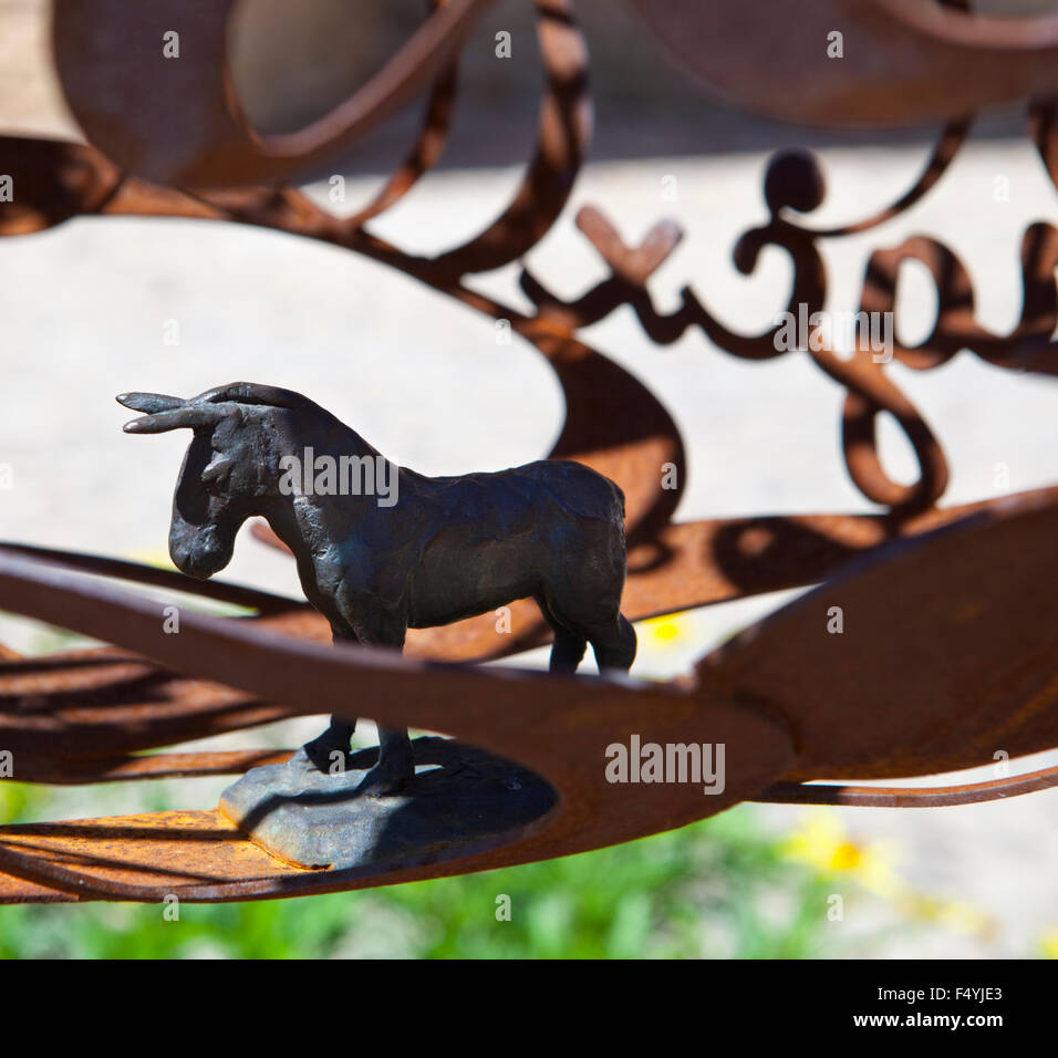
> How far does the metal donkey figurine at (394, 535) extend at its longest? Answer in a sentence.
In real life, the metal donkey figurine at (394, 535) is about 17.0 cm long.
